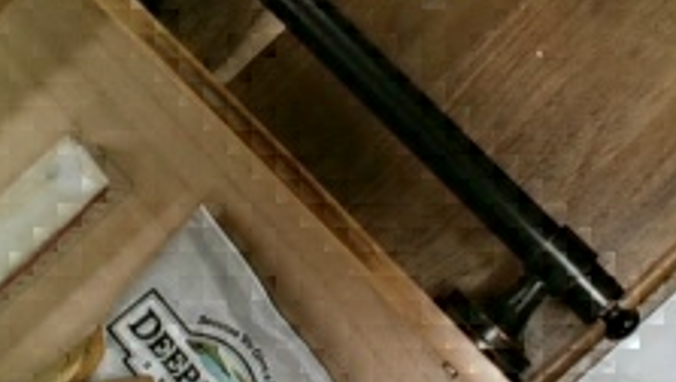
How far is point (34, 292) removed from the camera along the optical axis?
45.6cm

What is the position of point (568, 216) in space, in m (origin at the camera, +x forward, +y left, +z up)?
(0.442, -0.111, -0.012)

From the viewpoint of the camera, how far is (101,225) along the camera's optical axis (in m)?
0.456

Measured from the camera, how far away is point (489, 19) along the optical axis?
0.459 metres

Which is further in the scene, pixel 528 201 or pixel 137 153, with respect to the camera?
pixel 137 153

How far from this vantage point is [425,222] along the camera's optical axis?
452 millimetres

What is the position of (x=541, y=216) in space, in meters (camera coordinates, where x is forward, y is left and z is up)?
(0.374, -0.082, -0.010)

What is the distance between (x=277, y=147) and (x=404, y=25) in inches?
4.89

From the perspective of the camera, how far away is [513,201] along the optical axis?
1.228ft

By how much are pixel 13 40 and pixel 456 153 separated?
237 mm

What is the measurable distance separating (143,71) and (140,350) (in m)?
0.138

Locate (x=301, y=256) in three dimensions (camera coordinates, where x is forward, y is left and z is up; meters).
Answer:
(0.442, 0.017, -0.031)

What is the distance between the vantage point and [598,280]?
0.367 meters

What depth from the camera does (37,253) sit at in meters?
0.436

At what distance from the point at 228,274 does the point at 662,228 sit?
204mm

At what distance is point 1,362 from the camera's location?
17.94 inches

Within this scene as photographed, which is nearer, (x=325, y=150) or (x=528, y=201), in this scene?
(x=528, y=201)

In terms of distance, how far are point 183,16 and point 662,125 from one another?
9.58 inches

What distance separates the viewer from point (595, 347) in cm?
42.9

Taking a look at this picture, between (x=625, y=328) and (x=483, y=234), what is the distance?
0.099 m
